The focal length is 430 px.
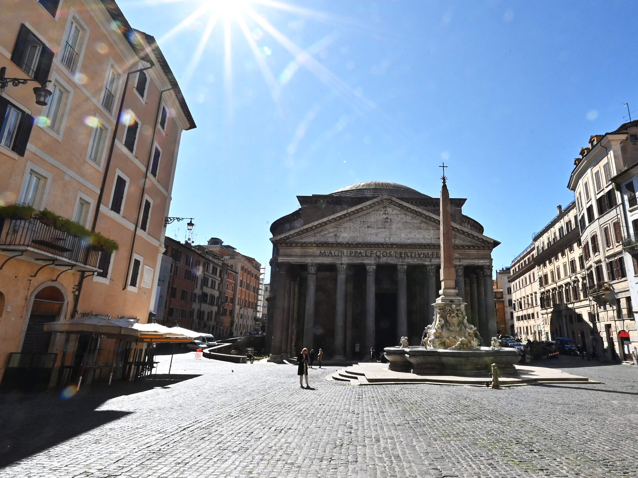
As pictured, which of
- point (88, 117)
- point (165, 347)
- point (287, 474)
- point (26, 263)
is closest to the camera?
point (287, 474)

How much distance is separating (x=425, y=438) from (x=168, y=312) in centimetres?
5008

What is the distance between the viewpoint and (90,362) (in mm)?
18543

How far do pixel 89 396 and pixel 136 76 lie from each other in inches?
580

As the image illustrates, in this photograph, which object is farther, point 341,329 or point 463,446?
point 341,329

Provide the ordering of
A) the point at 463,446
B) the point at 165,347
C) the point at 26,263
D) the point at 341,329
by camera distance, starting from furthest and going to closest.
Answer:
the point at 165,347 > the point at 341,329 > the point at 26,263 > the point at 463,446

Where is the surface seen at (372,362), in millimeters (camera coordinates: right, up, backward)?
(3893, -8300, -29007)

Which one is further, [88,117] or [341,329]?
[341,329]

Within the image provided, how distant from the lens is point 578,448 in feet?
21.0

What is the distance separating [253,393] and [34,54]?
13418 millimetres

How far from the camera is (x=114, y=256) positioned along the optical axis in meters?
20.5

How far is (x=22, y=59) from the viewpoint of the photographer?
15.0 metres

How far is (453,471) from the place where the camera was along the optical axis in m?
5.61

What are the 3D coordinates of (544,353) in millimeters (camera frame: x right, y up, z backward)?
(19727, -9923, -34929)

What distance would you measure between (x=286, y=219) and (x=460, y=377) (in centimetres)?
3879

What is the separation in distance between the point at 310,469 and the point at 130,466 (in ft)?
8.07

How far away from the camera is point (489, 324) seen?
3612 cm

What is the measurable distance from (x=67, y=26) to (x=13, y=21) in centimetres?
276

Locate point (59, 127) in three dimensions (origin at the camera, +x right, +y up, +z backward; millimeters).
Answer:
(-9051, 4053, -16785)

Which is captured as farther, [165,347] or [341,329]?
[165,347]

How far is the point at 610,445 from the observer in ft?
21.4

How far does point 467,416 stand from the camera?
948 cm

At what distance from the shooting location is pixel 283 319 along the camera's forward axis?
130 feet
